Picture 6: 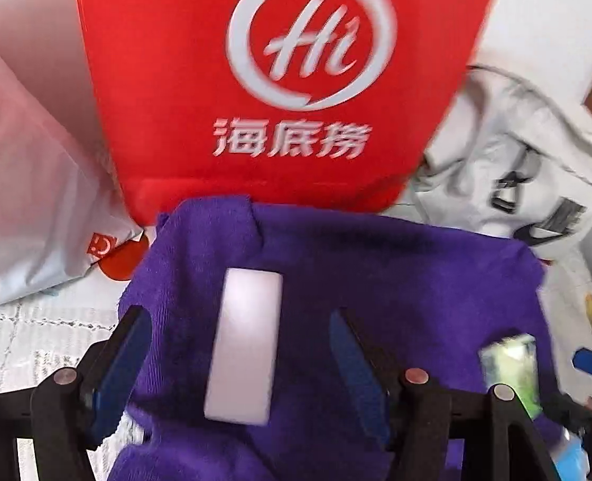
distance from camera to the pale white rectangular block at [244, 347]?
I'd estimate 0.155 meters.
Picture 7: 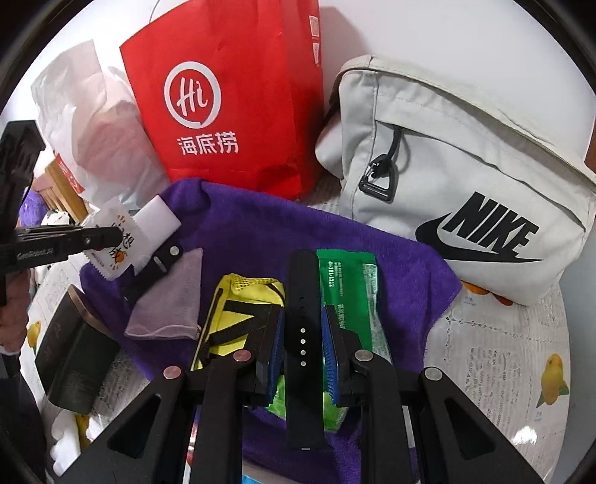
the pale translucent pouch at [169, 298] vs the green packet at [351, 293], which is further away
It would be the pale translucent pouch.
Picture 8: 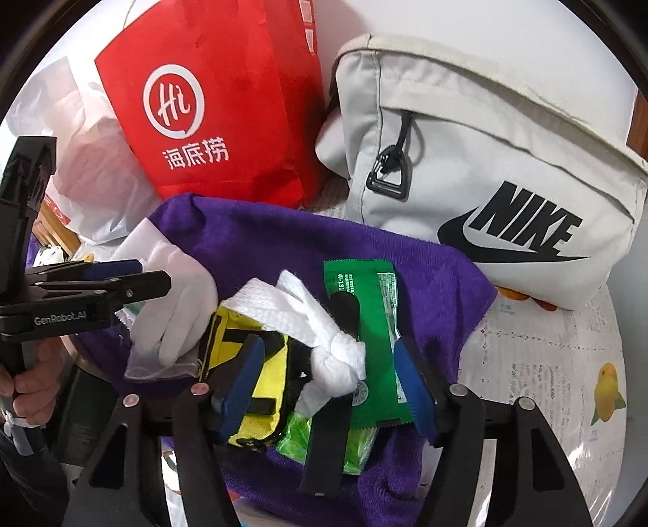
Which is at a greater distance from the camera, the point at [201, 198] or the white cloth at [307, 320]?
I think the point at [201, 198].
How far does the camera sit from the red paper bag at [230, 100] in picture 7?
Roughly 0.184 meters from the viewpoint.
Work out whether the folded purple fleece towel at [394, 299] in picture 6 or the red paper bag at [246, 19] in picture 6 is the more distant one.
Looks like the folded purple fleece towel.
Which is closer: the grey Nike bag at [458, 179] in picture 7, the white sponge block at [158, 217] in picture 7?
The grey Nike bag, I think.
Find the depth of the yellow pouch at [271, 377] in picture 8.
The depth is 0.140 meters.
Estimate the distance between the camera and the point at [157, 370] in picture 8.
I'd estimate 0.156 meters.
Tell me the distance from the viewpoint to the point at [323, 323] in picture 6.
About 0.224 meters from the camera.
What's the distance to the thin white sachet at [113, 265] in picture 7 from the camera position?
The thin white sachet at [113, 265] in picture 7 sits about 0.168 meters away.
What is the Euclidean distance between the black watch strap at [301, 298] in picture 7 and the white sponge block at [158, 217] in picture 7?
Best guess: 0.213 meters.
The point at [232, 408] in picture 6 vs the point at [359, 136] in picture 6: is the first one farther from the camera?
no
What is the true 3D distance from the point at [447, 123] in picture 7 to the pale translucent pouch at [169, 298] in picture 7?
About 0.297 meters apart.
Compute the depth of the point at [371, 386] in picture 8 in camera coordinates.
It's 0.131 meters away.
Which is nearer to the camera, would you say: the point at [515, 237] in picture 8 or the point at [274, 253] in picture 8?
The closer one is the point at [515, 237] in picture 8.
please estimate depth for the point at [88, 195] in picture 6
It's roughly 0.188 meters from the lens.
